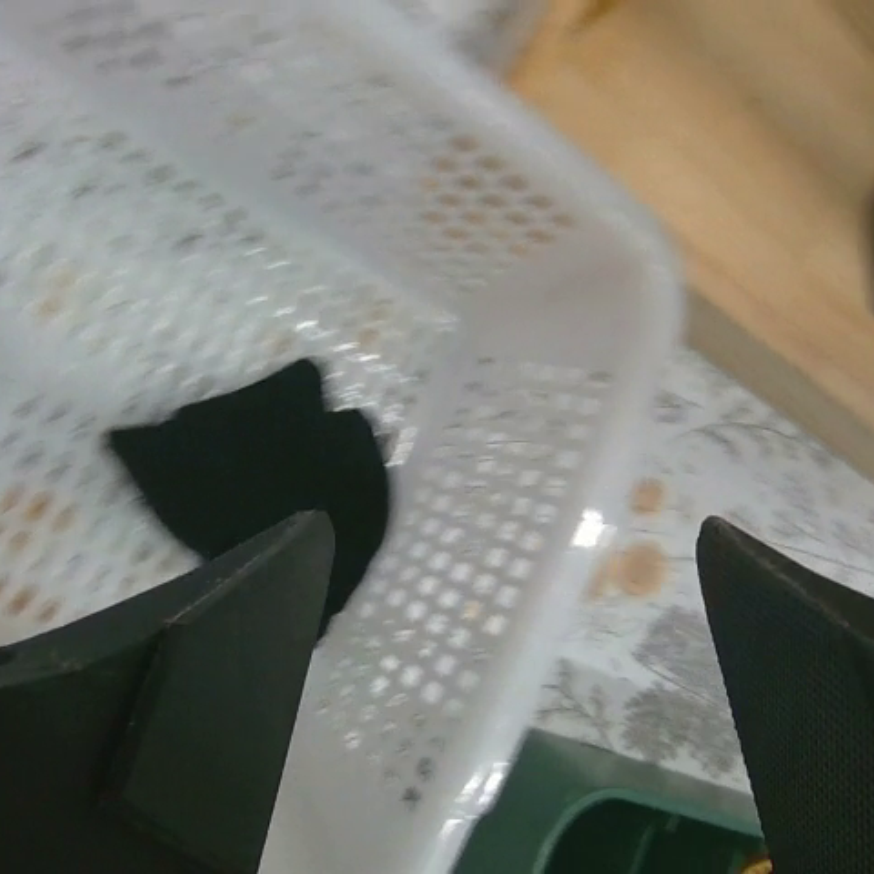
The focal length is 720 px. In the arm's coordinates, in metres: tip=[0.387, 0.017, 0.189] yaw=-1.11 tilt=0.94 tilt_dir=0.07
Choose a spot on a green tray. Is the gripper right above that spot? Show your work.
Green tray: pixel (596, 836)
Going straight down, the gripper lands at: (338, 478)
Gap right in the picture: about 0.110 m
Gap up in the picture: about -0.165 m
Picture right, in the arm's axes = (cos(yaw), sin(yaw)) = (cos(-1.11), sin(-1.11)) = (0.445, -0.896)
Picture up, in the arm's axes = (-sin(yaw), cos(yaw)) = (0.896, 0.445)
Move = gap right * picture right + gap up * picture up = 0.110 * (0.445, -0.896) + (-0.165) * (0.896, 0.445) = (-0.099, -0.172) m
New position = tip + move = (0.387, 0.017) + (-0.099, -0.172) = (0.288, -0.155) m
Distance to move = sqrt((-0.099)^2 + (-0.172)^2) = 0.198 m
Lined up (within 0.02 m)? 0.198 >= 0.02, so no
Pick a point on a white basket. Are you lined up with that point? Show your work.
White basket: pixel (208, 192)
Going straight down, the gripper lands at: (338, 478)
Gap right in the picture: about -0.047 m
Gap up in the picture: about 0.110 m
Picture right, in the arm's axes = (cos(yaw), sin(yaw)) = (cos(-1.11), sin(-1.11)) = (0.445, -0.896)
Picture up, in the arm's axes = (-sin(yaw), cos(yaw)) = (0.896, 0.445)
Move = gap right * picture right + gap up * picture up = -0.047 * (0.445, -0.896) + 0.110 * (0.896, 0.445) = (0.078, 0.091) m
New position = tip + move = (0.387, 0.017) + (0.078, 0.091) = (0.465, 0.108) m
Distance to move = sqrt(0.078^2 + 0.091^2) = 0.120 m
Lined up (within 0.02 m)? 0.120 >= 0.02, so no
